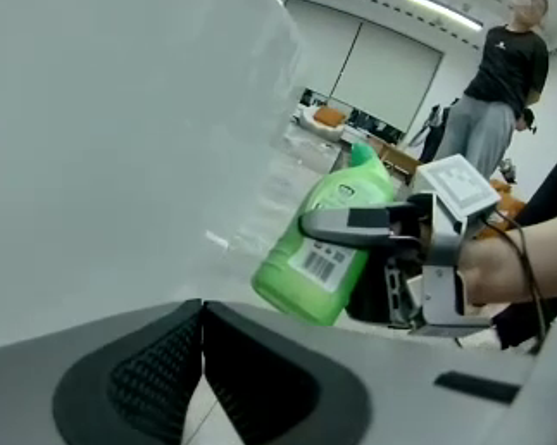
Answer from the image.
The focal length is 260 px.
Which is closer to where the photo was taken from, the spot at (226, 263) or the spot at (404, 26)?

the spot at (226, 263)

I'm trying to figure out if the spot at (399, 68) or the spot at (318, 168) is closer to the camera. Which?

the spot at (318, 168)

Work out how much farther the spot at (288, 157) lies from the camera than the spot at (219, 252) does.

1.51 metres

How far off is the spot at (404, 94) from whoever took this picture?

4.95 metres

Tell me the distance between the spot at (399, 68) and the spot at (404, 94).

0.53 metres

